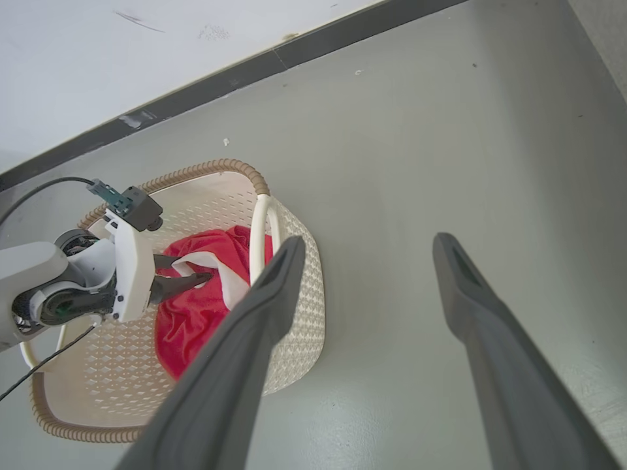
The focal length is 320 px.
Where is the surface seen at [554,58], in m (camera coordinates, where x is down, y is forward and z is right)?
(-0.217, 0.350, 0.293)

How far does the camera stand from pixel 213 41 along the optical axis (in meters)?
0.513

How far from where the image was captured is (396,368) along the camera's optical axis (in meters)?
0.329

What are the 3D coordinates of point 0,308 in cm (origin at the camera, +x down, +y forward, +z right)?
(5.5, 25.7, -23.4)

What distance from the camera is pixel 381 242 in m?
0.380

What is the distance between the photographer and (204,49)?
0.527m

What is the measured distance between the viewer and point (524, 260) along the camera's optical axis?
30.3 centimetres

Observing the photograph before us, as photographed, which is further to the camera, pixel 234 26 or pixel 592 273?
pixel 234 26

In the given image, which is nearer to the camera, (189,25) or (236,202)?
(236,202)

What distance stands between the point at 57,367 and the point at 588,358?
1.708 ft

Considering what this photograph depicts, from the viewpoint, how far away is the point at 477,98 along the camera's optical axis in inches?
14.96

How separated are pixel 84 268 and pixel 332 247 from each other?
0.253 metres

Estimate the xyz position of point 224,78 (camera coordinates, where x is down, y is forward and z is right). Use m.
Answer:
(-0.276, 0.577, -0.155)

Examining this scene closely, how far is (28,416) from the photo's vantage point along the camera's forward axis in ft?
1.847

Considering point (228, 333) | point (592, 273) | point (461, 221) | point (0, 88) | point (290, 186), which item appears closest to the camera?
point (228, 333)

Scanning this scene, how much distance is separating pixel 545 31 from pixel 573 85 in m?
0.093

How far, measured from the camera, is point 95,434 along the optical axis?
27.5 cm

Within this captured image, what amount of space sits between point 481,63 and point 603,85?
14.3cm

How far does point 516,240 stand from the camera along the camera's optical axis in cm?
31.2

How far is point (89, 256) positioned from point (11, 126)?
60.6cm

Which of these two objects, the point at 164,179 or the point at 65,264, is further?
the point at 164,179

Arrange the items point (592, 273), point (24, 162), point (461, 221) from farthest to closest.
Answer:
point (24, 162), point (461, 221), point (592, 273)

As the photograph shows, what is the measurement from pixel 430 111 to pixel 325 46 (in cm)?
22.2
